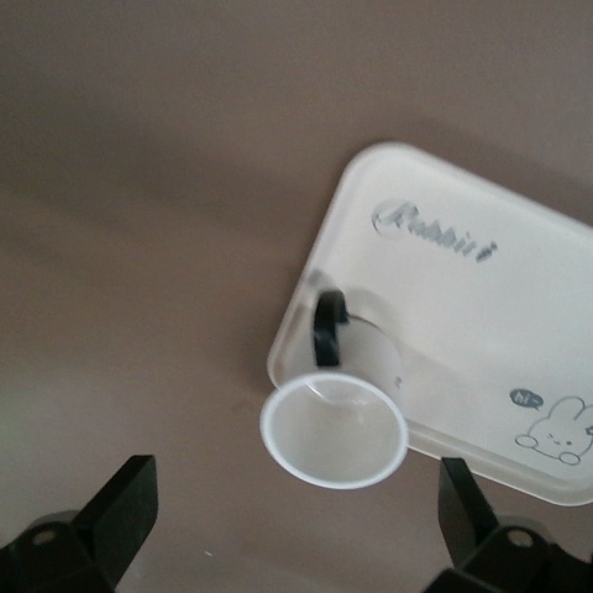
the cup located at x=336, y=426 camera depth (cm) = 37.6
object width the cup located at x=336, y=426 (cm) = 7.6
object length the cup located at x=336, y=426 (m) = 0.119
